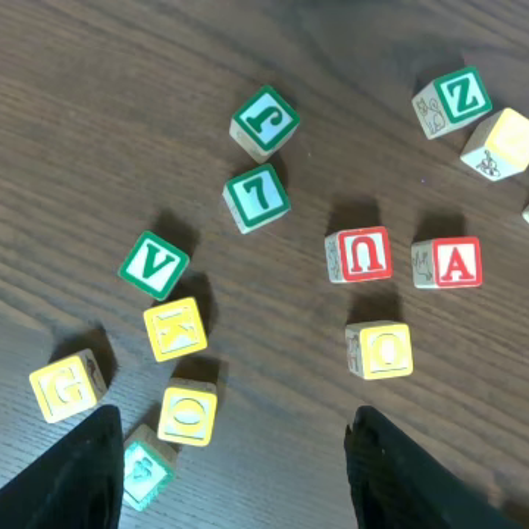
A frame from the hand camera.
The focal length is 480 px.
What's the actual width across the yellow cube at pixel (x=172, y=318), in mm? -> 30
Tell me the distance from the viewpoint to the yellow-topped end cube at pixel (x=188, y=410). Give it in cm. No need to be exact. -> 27
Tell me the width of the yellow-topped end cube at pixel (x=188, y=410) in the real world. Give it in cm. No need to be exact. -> 3
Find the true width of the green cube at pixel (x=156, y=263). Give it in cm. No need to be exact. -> 3
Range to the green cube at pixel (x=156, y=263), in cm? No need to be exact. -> 27
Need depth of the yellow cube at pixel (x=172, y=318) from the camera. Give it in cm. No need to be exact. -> 27
